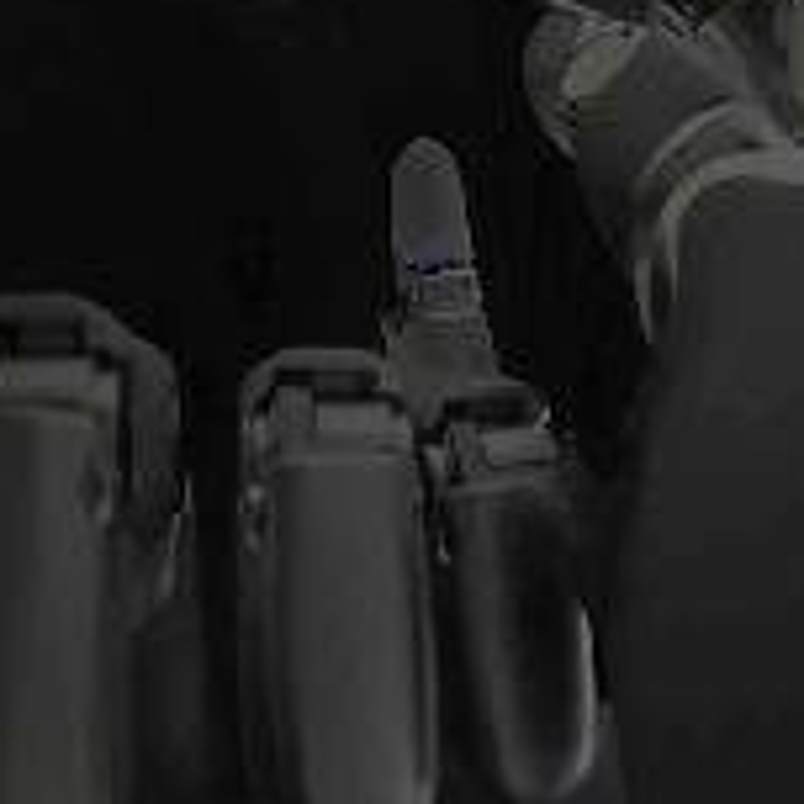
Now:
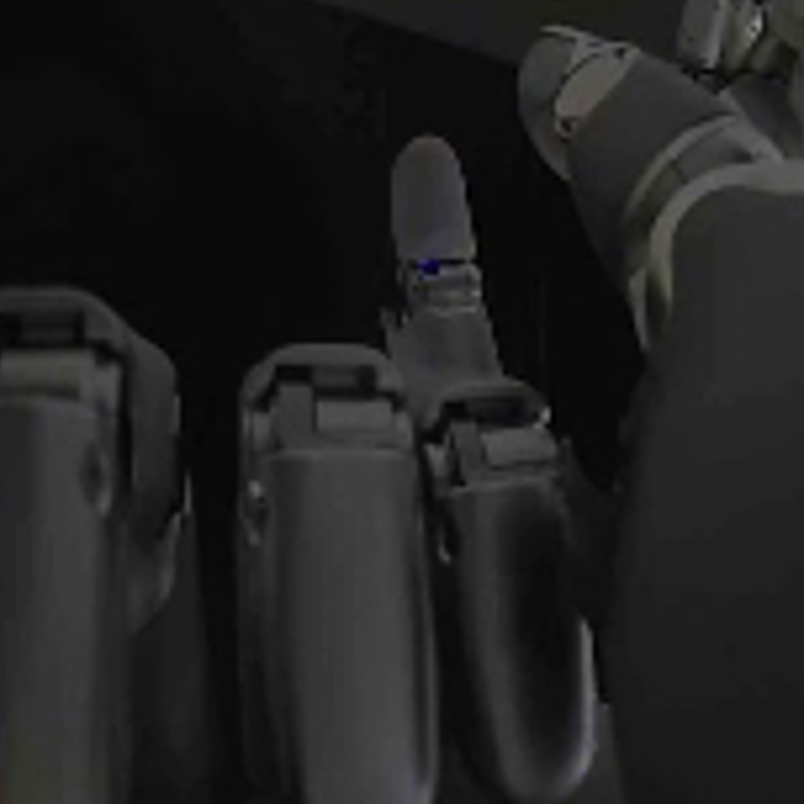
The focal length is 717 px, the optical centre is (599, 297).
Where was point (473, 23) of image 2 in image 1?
out of view
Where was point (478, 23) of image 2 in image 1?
out of view
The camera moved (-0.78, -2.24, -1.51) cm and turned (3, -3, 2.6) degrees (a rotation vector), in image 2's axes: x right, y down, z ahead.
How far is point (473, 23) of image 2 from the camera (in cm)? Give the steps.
In image 1: out of view, so can't triangulate
Depth ≈ 51.7 cm
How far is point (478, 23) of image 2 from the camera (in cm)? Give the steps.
In image 1: out of view, so can't triangulate
Depth ≈ 51.8 cm
